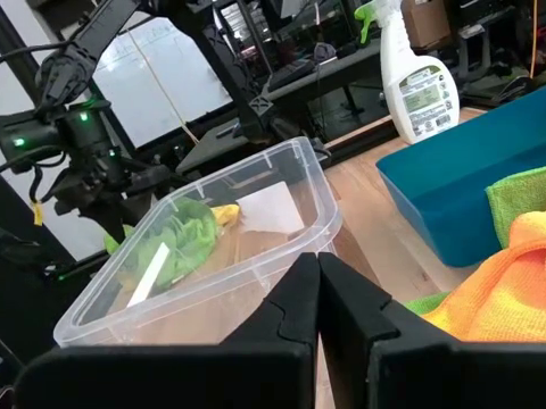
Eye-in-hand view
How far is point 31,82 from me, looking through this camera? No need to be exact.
67 cm

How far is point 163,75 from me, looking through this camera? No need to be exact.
335 cm

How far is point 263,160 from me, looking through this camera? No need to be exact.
42 cm

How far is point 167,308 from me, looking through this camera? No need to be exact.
20 cm

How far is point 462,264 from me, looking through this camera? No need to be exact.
34 cm

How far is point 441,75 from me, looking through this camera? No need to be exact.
61 cm

